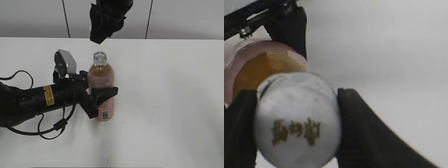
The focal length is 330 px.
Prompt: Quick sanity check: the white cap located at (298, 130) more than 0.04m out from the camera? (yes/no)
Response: Yes

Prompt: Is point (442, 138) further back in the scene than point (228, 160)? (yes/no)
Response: Yes

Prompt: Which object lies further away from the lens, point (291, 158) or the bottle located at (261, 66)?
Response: The bottle located at (261, 66)

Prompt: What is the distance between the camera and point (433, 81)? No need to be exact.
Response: 0.44m

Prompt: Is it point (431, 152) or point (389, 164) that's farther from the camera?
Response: Point (431, 152)

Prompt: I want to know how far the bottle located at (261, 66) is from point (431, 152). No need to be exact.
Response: 0.32m

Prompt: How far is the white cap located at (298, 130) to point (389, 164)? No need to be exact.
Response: 0.03m

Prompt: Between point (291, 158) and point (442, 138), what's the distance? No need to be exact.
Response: 0.38m

